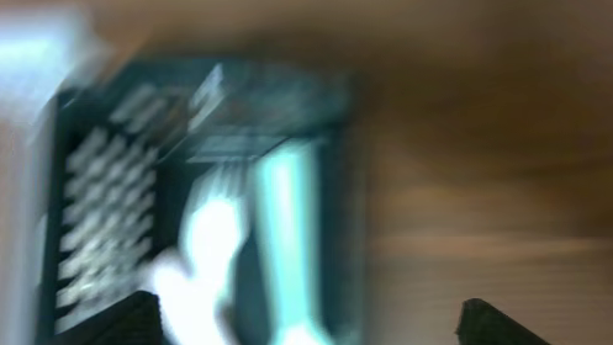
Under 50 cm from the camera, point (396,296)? yep
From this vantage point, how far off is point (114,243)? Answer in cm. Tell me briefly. Looks like 21.5 cm.
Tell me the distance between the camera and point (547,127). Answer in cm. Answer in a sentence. Its depth is about 23.4 cm.
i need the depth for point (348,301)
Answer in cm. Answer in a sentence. It's 23.6 cm away.
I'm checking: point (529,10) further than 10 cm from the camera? yep
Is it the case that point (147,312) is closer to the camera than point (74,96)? yep
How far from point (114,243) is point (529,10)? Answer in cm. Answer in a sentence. I get 28.0 cm.
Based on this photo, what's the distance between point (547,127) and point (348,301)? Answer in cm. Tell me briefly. About 15.5 cm apart.
